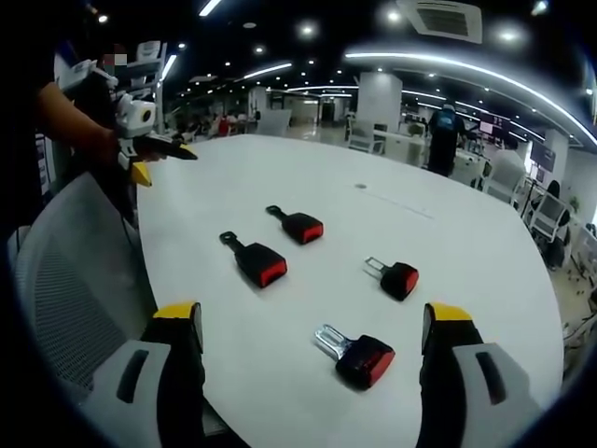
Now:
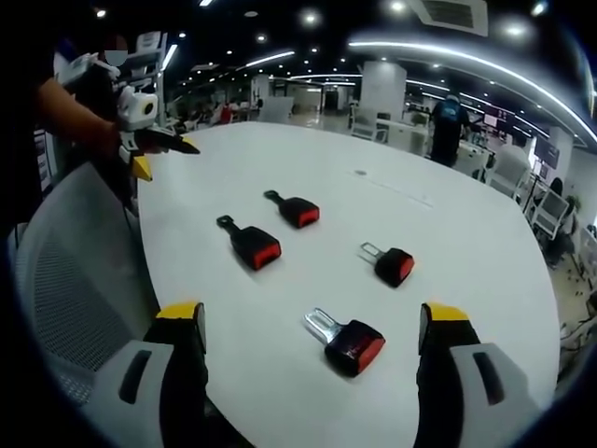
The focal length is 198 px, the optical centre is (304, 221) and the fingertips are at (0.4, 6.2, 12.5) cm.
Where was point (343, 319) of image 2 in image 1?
[353, 335]
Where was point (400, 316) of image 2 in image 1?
[406, 328]
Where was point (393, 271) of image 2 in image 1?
[398, 285]
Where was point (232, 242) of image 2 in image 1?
[237, 259]
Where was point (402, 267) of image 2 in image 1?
[407, 281]
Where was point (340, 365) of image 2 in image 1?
[351, 379]
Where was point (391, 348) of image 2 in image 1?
[399, 360]
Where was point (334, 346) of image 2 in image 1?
[345, 361]
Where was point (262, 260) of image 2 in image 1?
[268, 278]
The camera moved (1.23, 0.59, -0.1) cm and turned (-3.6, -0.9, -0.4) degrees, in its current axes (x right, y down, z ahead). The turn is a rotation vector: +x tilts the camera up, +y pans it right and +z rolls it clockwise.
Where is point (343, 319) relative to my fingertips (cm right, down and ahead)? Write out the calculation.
In image 1: (353, 335)
Lens distortion: too large to triangulate
Depth: about 21.1 cm
Right of the camera: about 4.7 cm
Down from the camera: about 11.6 cm
From the fingertips = (right, down, depth) - fingertips = (4.7, 11.6, 21.1) - (0.4, 6.2, 12.5) = (4.3, 5.4, 8.6) cm
Would closing now pinch that exact spot? no
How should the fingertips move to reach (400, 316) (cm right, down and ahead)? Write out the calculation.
In image 1: (406, 328)
Lens distortion: too large to triangulate
Depth: about 21.0 cm
Right of the camera: about 12.4 cm
Down from the camera: about 12.2 cm
From the fingertips = (right, down, depth) - fingertips = (12.4, 12.2, 21.0) - (0.4, 6.2, 12.5) = (12.0, 6.0, 8.5) cm
Would closing now pinch that exact spot? no
